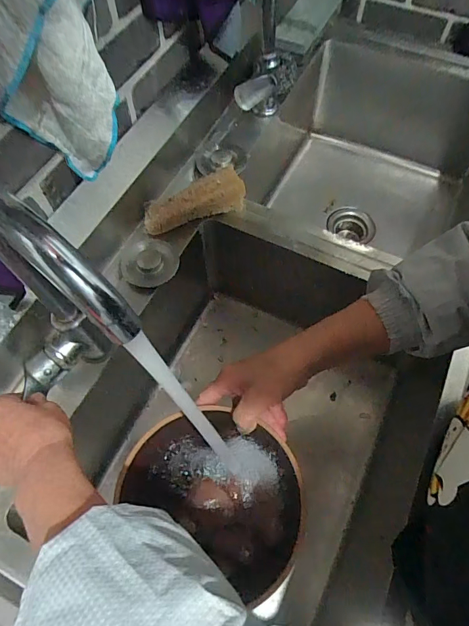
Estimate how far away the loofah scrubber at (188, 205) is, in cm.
63.2
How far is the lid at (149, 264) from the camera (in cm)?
60.7
